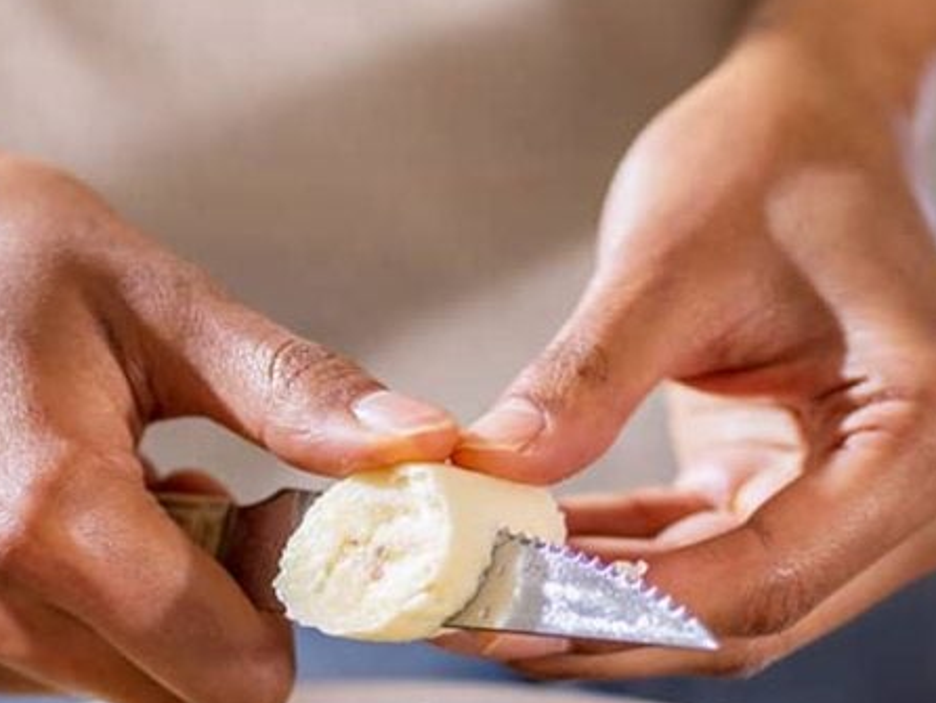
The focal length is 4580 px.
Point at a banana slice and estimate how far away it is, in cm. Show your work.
Location: (401, 548)
Opposite edges: (278, 592), (550, 494)
Span in the image = √((550 - 278)² + (592 - 494)²) = 289 px
Actual span ≈ 5.2 cm
Distance = focal length × actual span / span in the image = 4580 × 5.2 / 289 = 82.4 cm
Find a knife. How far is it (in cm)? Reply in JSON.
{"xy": [498, 599], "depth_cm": 82.1}
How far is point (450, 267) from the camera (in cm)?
106.1
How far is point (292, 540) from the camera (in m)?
0.838
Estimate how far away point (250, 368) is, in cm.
83.1
